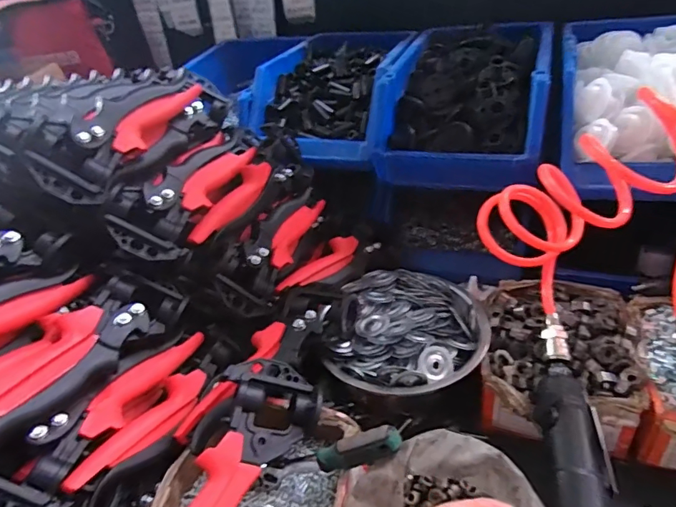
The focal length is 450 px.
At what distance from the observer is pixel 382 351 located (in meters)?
0.45

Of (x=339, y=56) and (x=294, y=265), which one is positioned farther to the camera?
(x=339, y=56)

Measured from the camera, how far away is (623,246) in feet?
2.46

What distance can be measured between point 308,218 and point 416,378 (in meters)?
0.24

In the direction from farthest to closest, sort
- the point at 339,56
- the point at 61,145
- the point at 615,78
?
the point at 339,56 → the point at 615,78 → the point at 61,145

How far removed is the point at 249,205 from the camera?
0.52m

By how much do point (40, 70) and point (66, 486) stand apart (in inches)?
34.13

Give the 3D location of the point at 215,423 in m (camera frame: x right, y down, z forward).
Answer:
(-0.106, 0.147, 0.397)

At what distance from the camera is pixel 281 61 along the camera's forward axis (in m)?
0.73

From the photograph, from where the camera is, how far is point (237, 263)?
47.1 cm

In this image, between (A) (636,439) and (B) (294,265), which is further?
(B) (294,265)

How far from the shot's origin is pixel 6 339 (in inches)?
15.81

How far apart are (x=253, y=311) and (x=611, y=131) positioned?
426mm

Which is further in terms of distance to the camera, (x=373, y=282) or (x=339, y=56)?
(x=339, y=56)

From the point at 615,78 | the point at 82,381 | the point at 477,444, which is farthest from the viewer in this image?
the point at 615,78

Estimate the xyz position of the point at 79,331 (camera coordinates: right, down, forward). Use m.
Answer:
(-0.220, 0.067, 0.391)

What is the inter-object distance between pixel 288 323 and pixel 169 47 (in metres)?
0.85

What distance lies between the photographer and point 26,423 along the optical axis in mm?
341

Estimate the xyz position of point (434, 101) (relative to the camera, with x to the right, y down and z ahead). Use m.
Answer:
(0.128, -0.201, 0.599)

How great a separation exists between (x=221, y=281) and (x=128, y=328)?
9.3 cm

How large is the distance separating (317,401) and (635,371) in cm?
28.2

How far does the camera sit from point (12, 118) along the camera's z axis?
0.43 m

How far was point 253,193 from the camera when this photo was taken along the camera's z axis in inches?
20.78
